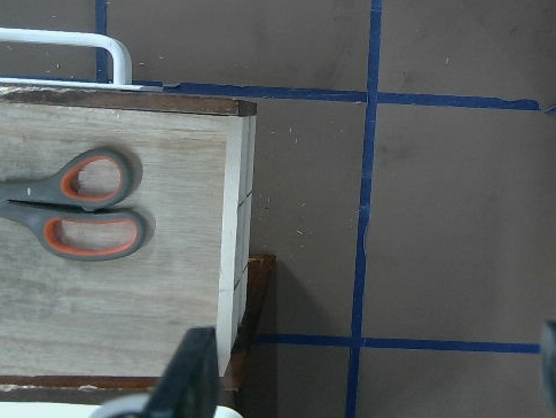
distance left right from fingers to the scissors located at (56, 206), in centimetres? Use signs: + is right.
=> -20.7
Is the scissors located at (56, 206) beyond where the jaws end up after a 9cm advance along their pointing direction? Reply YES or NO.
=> YES
